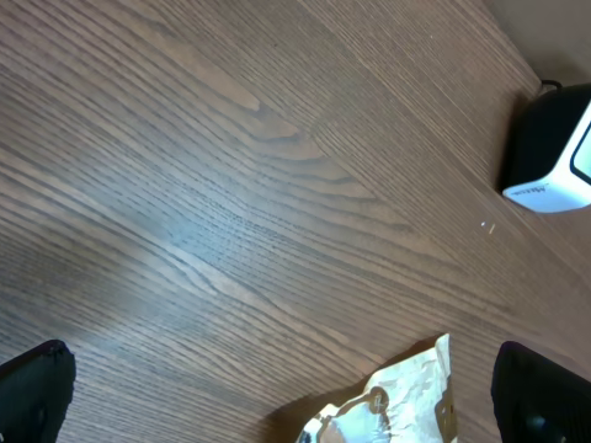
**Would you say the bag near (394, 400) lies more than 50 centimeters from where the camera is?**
No.

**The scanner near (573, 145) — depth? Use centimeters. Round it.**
The scanner near (573, 145) sits about 39 centimeters away.

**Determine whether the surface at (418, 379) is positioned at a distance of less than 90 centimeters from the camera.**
Yes.

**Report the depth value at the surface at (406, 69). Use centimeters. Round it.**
It's about 37 centimeters away.

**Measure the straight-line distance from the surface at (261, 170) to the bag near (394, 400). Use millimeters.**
Somewhere around 230 millimeters.

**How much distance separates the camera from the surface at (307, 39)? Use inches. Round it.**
I'd say 12 inches.

